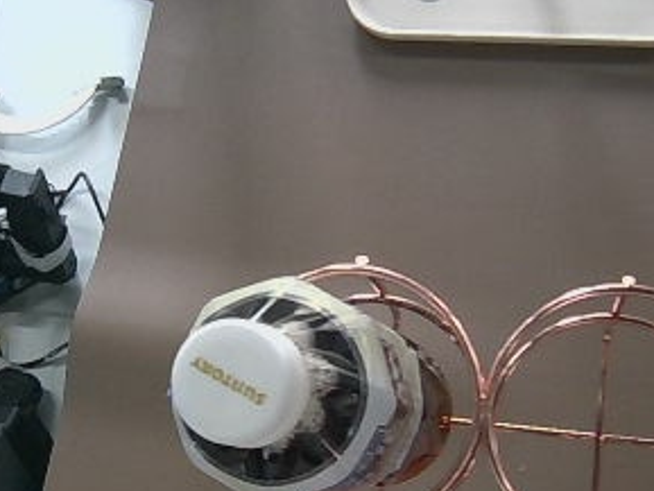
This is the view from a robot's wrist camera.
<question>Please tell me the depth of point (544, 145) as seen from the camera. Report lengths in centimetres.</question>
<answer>Maybe 63.5cm.</answer>
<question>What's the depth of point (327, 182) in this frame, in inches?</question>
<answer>Around 25.9in.</answer>
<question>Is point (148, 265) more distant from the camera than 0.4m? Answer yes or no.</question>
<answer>Yes</answer>
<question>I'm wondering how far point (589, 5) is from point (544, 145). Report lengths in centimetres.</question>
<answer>Around 9.1cm, point to point.</answer>
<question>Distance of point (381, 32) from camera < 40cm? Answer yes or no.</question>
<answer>No</answer>
